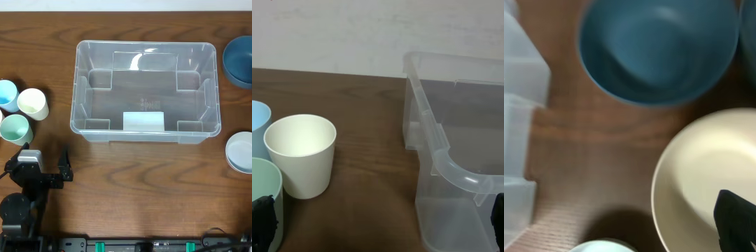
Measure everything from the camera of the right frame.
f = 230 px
(1) With respect to the gripper, is the cream bowl seen at 739,181 located on the left or on the right? Reply in plain English.
Solution: To grasp the cream bowl seen at 739,181, the jaws have to slide right.
(2) Robot, how far forward along the approach axis is the cream bowl seen at 739,181 from your fingertips? Reply in plain English.
Solution: For the fingertips to be even with the cream bowl seen at 739,181, the arm must advance 13.9 centimeters.
